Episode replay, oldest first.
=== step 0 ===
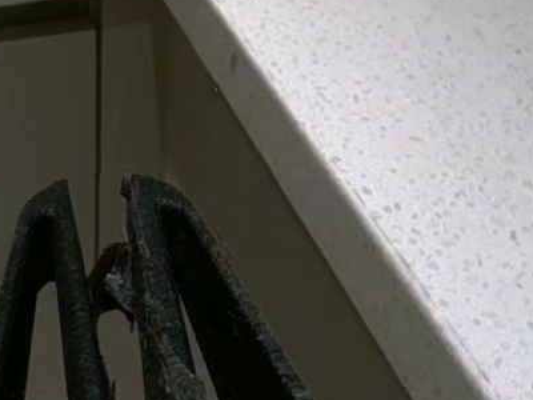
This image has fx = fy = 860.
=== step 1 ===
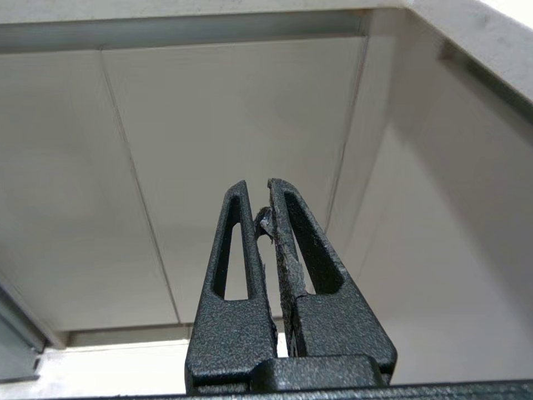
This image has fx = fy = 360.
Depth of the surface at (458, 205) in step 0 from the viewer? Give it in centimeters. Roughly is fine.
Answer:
~36 centimeters
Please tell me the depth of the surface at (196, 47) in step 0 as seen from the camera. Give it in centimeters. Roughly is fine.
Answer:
~49 centimeters
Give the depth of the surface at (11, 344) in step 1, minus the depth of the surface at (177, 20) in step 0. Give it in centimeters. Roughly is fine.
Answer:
27 centimeters
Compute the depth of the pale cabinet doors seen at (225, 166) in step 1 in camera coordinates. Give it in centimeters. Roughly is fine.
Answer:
~55 centimeters
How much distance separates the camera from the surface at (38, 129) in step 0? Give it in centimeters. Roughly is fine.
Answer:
~60 centimeters
